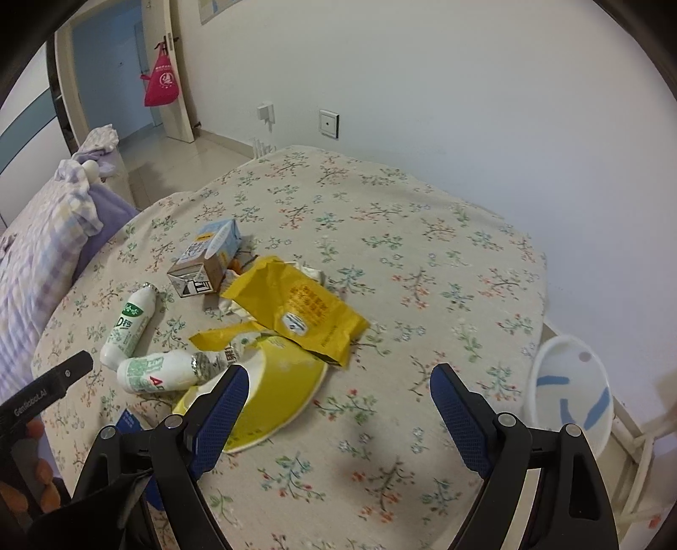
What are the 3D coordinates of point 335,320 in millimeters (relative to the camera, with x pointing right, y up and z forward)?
(-4, -22, 237)

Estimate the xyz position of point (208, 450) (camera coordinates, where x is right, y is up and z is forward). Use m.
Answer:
(-0.043, -0.050, 0.066)

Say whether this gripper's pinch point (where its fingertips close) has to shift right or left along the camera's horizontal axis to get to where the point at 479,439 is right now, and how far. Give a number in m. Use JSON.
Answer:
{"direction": "right", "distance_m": 0.042}

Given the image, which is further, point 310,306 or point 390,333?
point 390,333

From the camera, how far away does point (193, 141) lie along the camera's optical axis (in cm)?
157.7

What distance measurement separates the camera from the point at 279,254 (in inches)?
12.61

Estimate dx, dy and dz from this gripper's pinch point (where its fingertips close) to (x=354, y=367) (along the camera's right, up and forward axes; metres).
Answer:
(0.012, -0.028, 0.105)

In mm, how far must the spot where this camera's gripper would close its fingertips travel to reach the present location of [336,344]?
99

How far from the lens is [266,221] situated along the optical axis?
359 mm

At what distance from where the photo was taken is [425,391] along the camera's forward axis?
21.8 cm

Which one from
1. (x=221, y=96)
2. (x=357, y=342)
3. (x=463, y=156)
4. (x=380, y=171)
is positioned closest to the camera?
(x=357, y=342)

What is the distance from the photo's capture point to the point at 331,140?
0.74 m

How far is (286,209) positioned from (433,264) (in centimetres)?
22.6

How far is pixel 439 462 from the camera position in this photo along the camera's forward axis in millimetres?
176

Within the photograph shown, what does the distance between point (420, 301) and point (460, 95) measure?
472mm

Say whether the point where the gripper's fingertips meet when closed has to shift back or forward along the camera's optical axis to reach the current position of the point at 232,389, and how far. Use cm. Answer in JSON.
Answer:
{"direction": "back", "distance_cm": 3.9}

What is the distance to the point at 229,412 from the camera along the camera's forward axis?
3.37 inches

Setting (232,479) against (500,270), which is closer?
(232,479)

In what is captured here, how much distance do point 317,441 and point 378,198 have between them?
344 millimetres

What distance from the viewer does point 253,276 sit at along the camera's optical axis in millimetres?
197

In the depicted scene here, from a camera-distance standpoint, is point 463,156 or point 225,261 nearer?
point 225,261

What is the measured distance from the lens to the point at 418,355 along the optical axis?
24.1 cm

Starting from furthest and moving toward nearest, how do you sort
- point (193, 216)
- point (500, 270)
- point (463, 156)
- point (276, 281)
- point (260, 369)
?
1. point (463, 156)
2. point (193, 216)
3. point (500, 270)
4. point (276, 281)
5. point (260, 369)

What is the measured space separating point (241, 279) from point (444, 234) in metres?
0.28

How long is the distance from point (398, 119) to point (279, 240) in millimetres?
477

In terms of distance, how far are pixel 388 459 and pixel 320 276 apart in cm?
17.6

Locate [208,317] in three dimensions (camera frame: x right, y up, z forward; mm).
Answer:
(-144, -22, 261)
